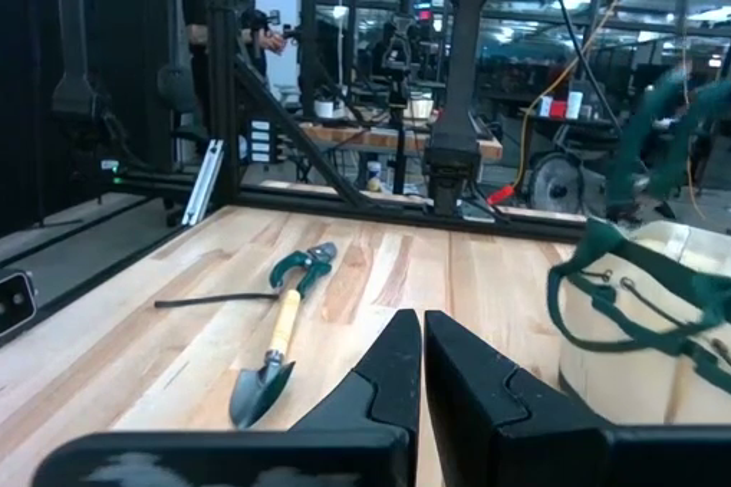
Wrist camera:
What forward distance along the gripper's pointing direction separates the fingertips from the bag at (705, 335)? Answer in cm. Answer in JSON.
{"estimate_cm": 11.8}
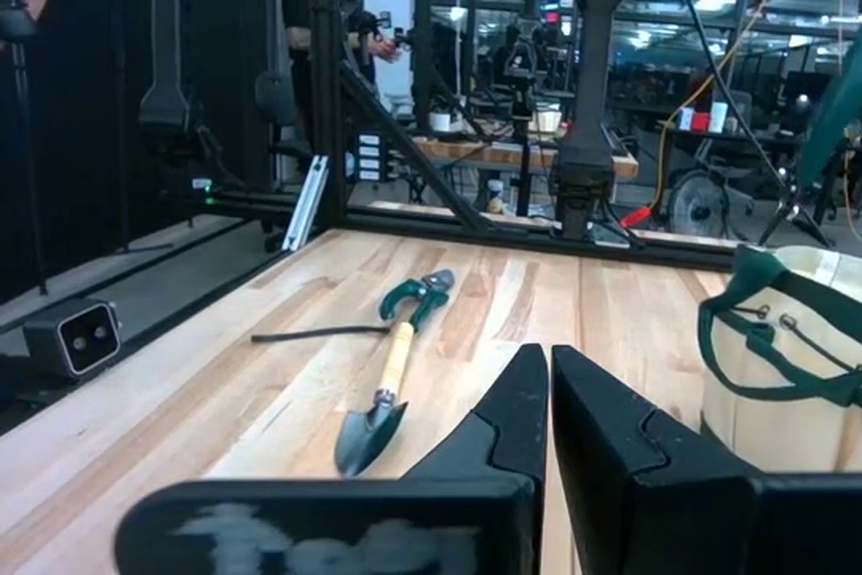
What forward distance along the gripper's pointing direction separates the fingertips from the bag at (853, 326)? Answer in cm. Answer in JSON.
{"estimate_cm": 13.7}
